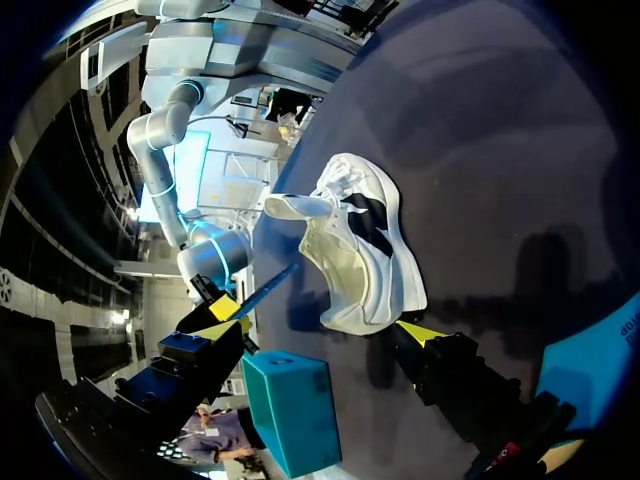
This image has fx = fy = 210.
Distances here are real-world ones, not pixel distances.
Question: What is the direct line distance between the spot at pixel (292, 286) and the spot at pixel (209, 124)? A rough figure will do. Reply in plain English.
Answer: I get 330 centimeters.

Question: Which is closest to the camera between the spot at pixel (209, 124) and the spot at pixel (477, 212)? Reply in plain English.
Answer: The spot at pixel (477, 212) is the nearer one.

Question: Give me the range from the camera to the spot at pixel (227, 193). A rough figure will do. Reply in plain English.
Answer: It's 371 centimeters away.

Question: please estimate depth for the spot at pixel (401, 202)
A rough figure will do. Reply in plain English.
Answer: It's about 27 centimeters away.

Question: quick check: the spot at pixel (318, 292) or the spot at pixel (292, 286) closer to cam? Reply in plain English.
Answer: The spot at pixel (318, 292) is nearer the lens.

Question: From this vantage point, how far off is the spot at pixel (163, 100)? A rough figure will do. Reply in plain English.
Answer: Close to 44 centimeters.

